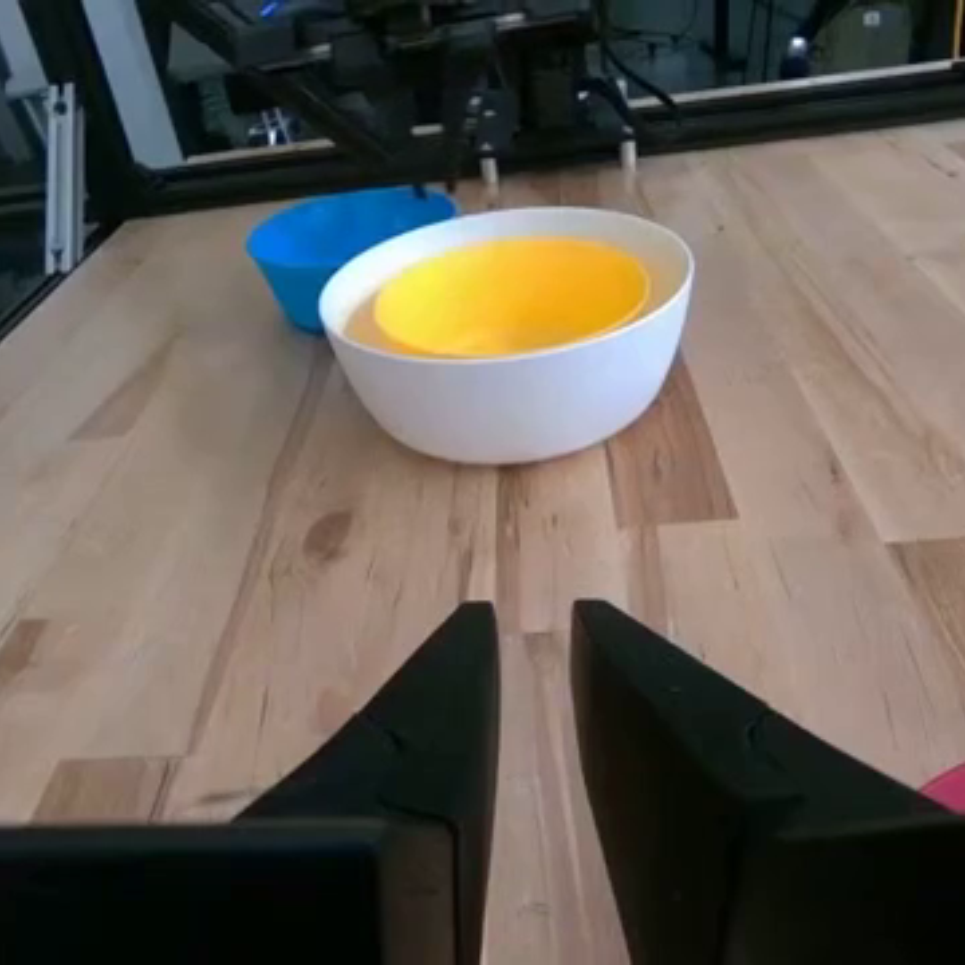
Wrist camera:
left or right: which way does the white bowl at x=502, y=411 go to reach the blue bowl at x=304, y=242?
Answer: left
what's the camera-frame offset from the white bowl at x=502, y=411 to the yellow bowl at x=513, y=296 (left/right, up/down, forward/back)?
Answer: right: 1.0 centimetres / up: 6.3 centimetres / forward: 9.3 centimetres
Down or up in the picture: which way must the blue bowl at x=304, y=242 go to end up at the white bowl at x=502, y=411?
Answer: down
